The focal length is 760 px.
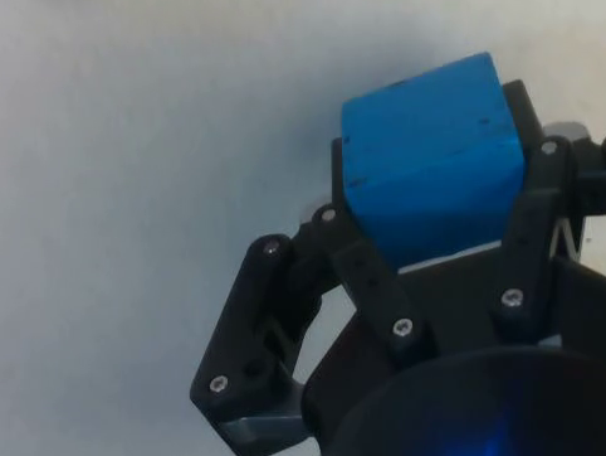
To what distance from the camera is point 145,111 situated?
1.028 ft

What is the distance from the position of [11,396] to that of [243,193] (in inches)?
7.62

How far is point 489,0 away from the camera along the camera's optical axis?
0.912ft

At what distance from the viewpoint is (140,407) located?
1.413ft

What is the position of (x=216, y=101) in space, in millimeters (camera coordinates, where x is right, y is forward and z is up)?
(-34, 309, 50)

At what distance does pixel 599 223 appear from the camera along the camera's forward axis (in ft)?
1.109

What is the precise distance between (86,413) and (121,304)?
9.2cm

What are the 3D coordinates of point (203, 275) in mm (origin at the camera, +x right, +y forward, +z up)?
(-48, 367, -23)

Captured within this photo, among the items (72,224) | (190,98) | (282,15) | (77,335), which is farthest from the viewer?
(77,335)

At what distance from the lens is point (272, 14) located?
28.5 centimetres

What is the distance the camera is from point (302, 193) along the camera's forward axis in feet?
1.098

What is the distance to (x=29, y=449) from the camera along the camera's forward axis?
457 mm

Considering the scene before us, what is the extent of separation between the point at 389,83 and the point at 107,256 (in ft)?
0.511

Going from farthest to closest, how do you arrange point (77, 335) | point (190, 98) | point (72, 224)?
point (77, 335) > point (72, 224) > point (190, 98)

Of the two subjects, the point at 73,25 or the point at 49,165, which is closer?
the point at 73,25

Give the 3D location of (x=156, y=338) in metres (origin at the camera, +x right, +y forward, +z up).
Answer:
(-0.075, 0.395, -0.056)

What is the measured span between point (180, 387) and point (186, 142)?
0.515 ft

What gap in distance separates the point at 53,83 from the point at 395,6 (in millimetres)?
136

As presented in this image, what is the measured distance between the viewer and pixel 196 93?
307 millimetres

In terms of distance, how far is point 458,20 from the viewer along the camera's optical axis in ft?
0.929

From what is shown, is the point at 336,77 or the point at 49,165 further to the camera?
the point at 49,165

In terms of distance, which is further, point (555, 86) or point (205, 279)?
point (205, 279)

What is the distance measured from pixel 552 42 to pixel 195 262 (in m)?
0.184
